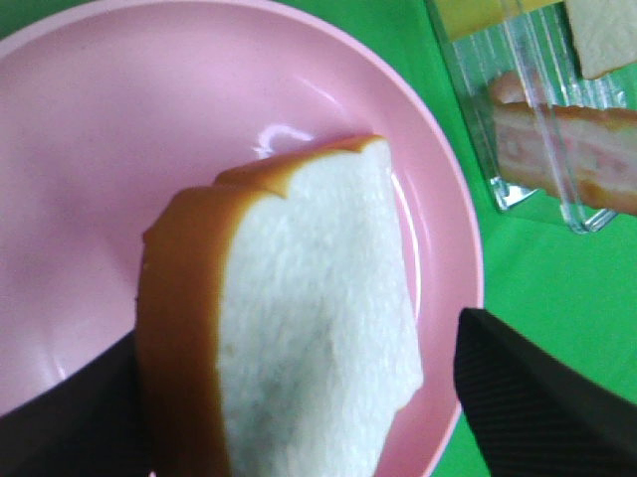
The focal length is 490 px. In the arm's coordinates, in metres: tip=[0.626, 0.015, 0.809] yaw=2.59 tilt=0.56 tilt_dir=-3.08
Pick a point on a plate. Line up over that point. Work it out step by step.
Plate: pixel (101, 149)
Going straight down, the gripper lands at: (226, 290)
Offset right in the picture ≈ -0.042 m
Offset up in the picture ≈ 0.051 m
Picture right, in the arm's axes = (cos(yaw), sin(yaw)) = (cos(2.59), sin(2.59)) = (-0.852, 0.524)
Picture up, in the arm's axes = (-sin(yaw), cos(yaw)) = (-0.524, -0.852)
Move = offset right · picture right + offset up · picture up = -0.042 · (-0.852, 0.524) + 0.051 · (-0.524, -0.852) = (0.009, -0.065) m
Target = tip + move = (0.626, 0.015) + (0.009, -0.065) = (0.635, -0.050) m
Length of the move = √(0.009² + (-0.065)²) = 0.066 m
Lined up to begin with (within 0.02 m)? 0.066 ≥ 0.02, so no
